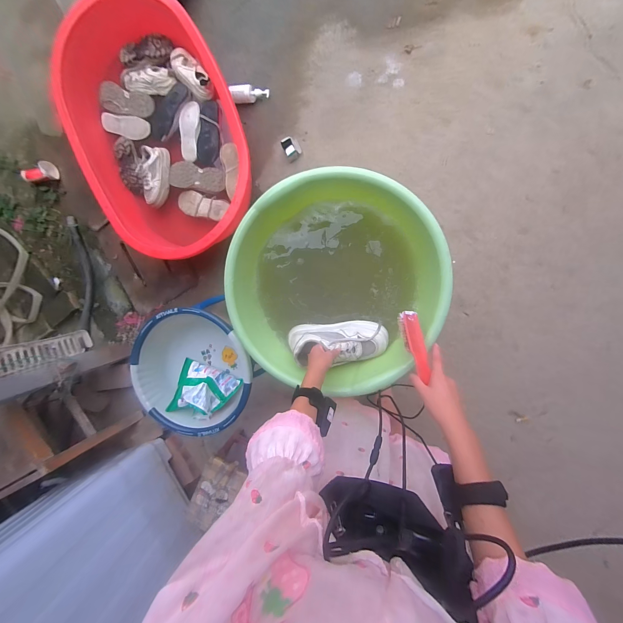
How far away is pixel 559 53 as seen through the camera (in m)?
1.05

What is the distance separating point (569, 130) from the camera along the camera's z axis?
109.4 cm

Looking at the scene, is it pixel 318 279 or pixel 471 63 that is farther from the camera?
pixel 471 63

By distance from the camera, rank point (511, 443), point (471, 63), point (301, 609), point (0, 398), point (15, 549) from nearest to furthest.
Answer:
point (301, 609), point (15, 549), point (0, 398), point (471, 63), point (511, 443)

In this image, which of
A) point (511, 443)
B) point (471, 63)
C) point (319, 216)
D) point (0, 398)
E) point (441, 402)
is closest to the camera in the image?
point (441, 402)

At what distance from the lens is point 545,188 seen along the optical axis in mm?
1117

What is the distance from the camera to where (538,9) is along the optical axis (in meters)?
1.05

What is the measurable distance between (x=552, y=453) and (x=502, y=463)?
0.22 metres

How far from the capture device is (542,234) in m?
1.10

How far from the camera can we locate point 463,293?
1128mm

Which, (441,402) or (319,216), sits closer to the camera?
(441,402)

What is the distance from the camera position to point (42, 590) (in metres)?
0.78

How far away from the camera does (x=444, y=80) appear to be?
1072 millimetres

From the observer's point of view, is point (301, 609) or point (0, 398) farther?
point (0, 398)

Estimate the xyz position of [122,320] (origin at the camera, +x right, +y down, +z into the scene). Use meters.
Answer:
(-0.988, 0.049, 1.461)

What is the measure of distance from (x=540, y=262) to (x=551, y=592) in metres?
1.19

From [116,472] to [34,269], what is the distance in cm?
112.9

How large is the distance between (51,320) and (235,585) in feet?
6.33

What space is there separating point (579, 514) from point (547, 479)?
0.21 m

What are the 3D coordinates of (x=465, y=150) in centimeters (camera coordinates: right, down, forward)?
(59.9, -62.6, 108.8)

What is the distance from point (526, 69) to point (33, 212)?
229.0 centimetres

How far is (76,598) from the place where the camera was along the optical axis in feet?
2.76

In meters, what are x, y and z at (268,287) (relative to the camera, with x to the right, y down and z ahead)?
(-0.110, -0.061, 0.716)
